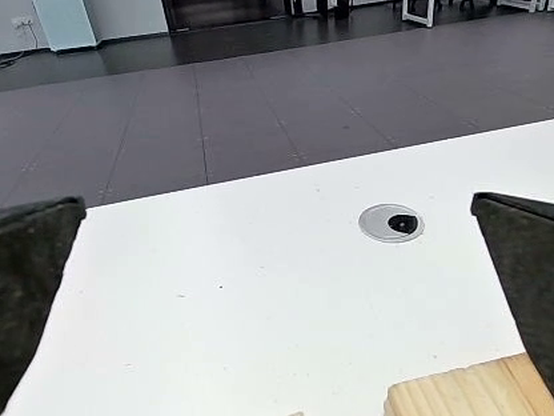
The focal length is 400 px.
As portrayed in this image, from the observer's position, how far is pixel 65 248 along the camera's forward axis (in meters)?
0.093

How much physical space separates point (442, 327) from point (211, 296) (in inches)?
7.40

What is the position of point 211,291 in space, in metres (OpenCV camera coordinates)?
(-0.057, 0.072, 0.356)

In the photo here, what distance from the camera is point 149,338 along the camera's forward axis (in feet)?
1.054

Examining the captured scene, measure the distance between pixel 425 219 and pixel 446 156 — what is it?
6.08 inches

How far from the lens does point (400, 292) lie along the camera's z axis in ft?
1.053

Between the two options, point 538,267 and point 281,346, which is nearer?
point 538,267

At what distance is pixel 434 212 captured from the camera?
0.411m

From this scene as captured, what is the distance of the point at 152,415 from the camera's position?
26.3 centimetres

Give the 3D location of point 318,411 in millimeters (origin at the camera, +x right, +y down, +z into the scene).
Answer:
(26, 123, 247)

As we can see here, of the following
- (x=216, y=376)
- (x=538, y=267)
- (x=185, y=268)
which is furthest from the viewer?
(x=185, y=268)

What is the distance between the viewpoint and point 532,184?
0.433 metres

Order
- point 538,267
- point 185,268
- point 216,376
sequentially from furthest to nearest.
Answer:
point 185,268
point 216,376
point 538,267

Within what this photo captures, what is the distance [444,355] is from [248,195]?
0.292 m

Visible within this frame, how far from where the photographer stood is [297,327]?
0.307 m

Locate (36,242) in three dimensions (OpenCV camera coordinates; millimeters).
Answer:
(-47, 7, 83)

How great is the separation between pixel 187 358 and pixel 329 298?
116 millimetres

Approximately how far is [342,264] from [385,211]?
98 millimetres

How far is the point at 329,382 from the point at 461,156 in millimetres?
370

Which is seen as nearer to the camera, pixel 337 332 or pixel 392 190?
pixel 337 332

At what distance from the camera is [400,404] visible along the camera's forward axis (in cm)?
22.2

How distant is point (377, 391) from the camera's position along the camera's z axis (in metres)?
0.250
